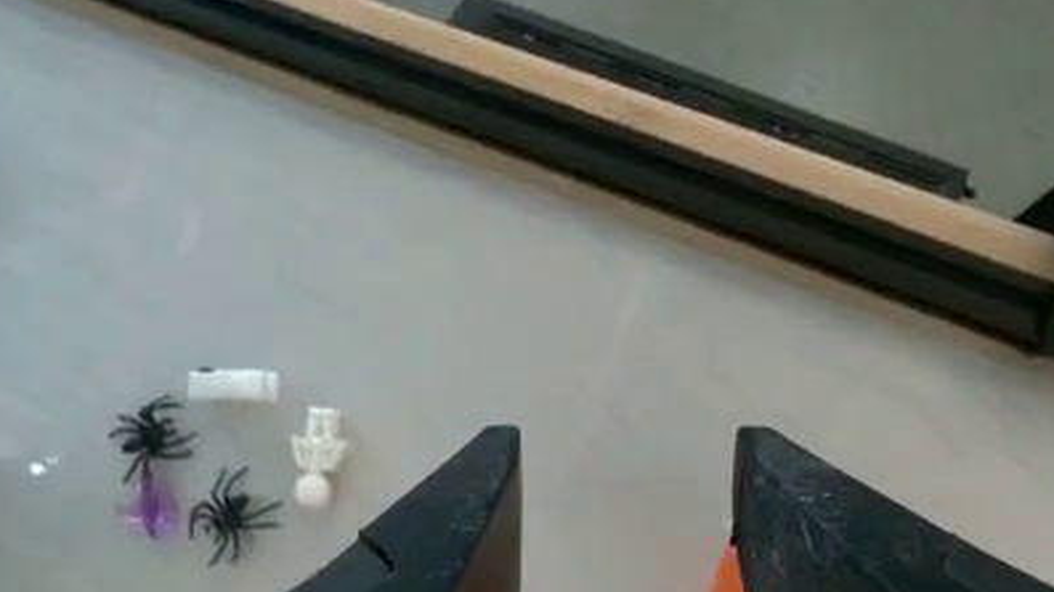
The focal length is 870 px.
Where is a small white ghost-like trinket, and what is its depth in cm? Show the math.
Position in the image: (319, 449)
Endpoints: (319, 410), (319, 505)
Span in the image = 505 − 410 = 95 px
True span ≈ 3.4 cm
Distance from the camera = focal length × true span / span in the image = 870 × 3.4 / 95 = 31.1 cm
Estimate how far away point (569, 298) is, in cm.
31.5
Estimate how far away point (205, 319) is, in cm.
32.8
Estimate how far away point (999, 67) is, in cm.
121.7
